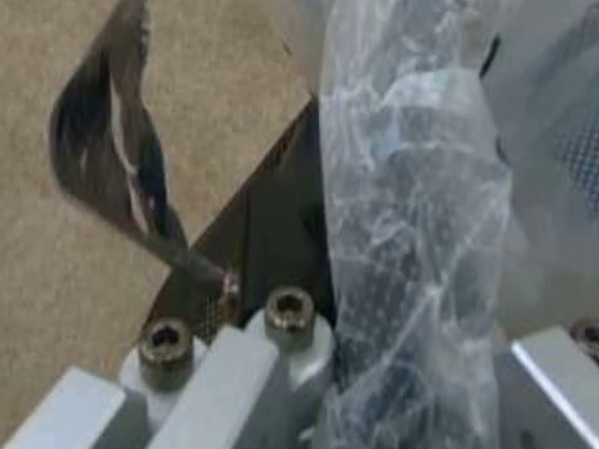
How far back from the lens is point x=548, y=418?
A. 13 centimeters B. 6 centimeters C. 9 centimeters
C
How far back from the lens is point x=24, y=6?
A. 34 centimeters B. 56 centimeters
B
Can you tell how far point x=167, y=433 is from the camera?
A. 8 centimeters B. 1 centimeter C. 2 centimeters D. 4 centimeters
A
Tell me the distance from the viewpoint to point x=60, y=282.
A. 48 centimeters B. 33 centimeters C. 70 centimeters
A
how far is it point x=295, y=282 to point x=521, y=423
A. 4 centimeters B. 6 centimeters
A
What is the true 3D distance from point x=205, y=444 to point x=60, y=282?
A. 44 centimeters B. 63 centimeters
A
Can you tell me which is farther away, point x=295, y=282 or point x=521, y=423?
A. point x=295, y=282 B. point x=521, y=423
A
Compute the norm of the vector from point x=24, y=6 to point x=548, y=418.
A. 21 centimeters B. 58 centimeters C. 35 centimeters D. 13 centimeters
B
